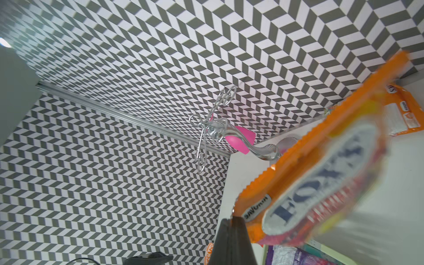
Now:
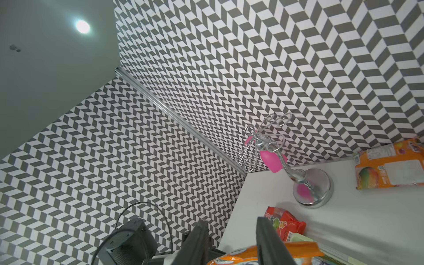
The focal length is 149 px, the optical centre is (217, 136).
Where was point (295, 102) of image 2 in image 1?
[241, 68]
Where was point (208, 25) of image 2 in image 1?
out of view
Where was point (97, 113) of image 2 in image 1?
[34, 144]
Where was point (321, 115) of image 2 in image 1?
[276, 76]
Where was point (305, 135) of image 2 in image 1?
[267, 103]
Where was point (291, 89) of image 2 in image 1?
[228, 52]
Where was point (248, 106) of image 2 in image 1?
[195, 88]
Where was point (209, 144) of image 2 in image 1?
[181, 137]
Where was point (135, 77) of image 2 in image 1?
[66, 88]
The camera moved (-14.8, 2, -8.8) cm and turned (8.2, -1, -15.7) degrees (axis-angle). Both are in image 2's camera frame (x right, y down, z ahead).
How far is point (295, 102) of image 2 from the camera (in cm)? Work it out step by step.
In image 1: (241, 68)
Lens distortion: small, but non-square pixels can throw off triangulation
Depth by eye: about 47.6 cm
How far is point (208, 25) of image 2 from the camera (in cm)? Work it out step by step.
In image 1: out of view, so can't triangulate
Depth by eye: about 42.5 cm
